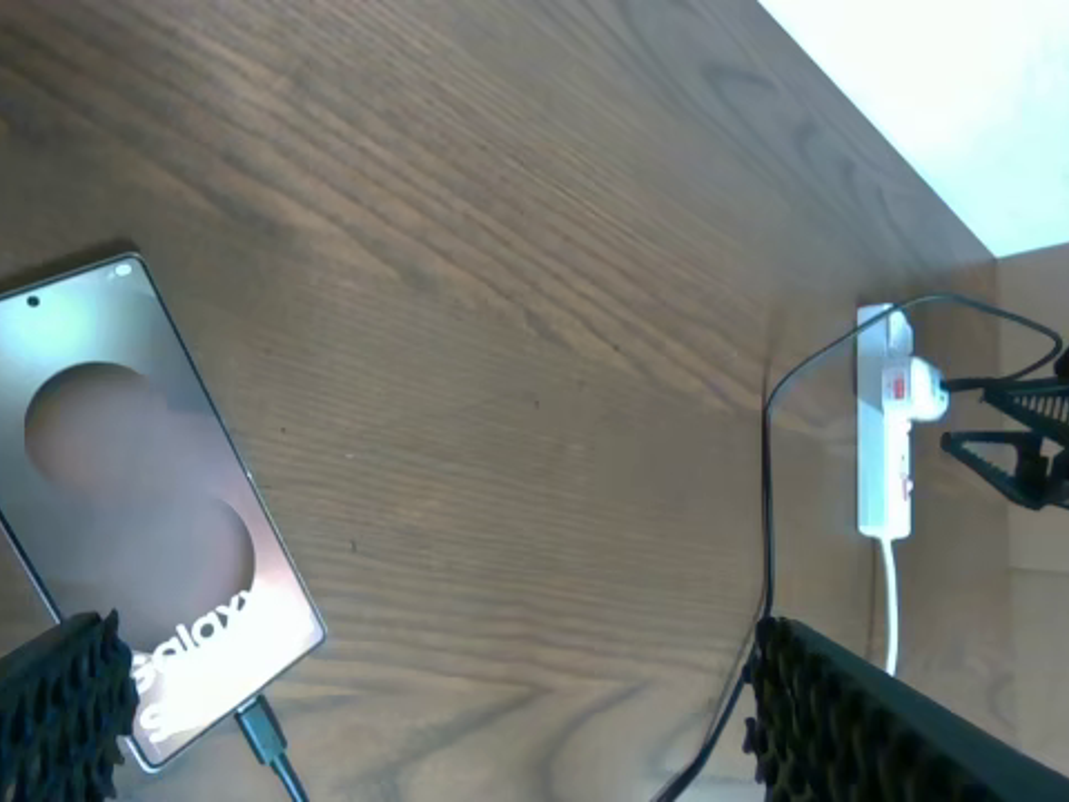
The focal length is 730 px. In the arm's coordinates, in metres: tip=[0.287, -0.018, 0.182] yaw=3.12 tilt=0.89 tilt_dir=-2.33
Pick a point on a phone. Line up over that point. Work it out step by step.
Phone: at (54, 368)
Where the gripper would land: (91, 571)
Gap right in the image ~ -0.017 m
Gap up in the image ~ 0.064 m
Image right, in the arm's axes = (cos(yaw), sin(yaw)) = (cos(3.12), sin(3.12)) = (-1.000, 0.022)
Image up, in the arm's axes = (-sin(yaw), cos(yaw)) = (-0.022, -1.000)
Move = gap right * image right + gap up * image up = -0.017 * (-1.000, 0.022) + 0.064 * (-0.022, -1.000) = (0.016, -0.064) m
Goal = tip + move = (0.287, -0.018) + (0.016, -0.064) = (0.303, -0.082) m
Length of the move = sqrt(0.016**2 + (-0.064)**2) = 0.066 m
Lined up before the move (within 0.02 m)? 0.066 >= 0.02, so no
